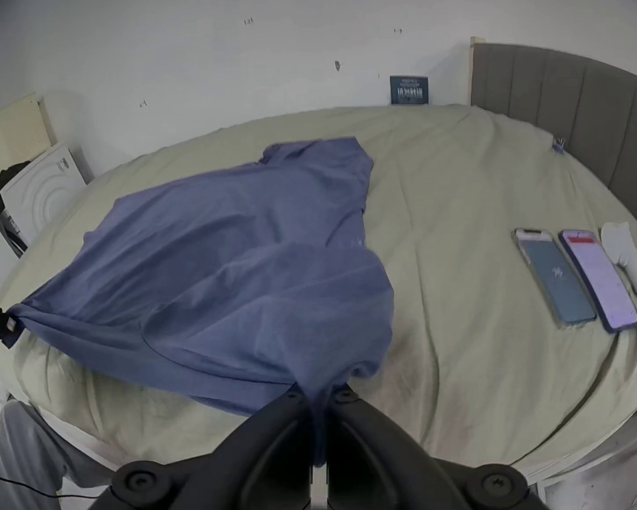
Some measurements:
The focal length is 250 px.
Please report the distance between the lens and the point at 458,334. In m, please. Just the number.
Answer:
0.183
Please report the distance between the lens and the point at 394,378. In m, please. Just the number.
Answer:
0.168
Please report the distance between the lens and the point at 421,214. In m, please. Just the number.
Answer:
0.301
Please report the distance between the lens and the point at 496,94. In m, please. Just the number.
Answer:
0.630
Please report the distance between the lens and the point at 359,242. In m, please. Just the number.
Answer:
0.272
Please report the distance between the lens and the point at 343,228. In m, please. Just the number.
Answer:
0.287
